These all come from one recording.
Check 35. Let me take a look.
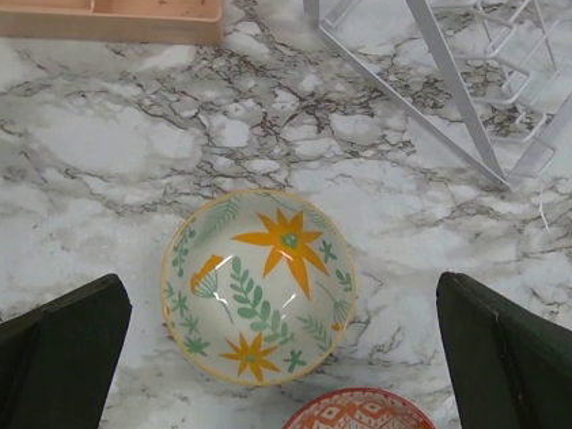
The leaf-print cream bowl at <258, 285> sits 37.7 cm from the camera.
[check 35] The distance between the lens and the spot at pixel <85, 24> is 36.5 cm.
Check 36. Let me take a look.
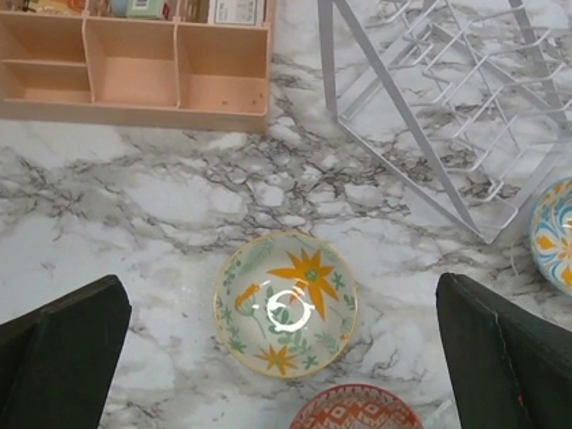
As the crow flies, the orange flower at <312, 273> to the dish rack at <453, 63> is 28.1 cm.
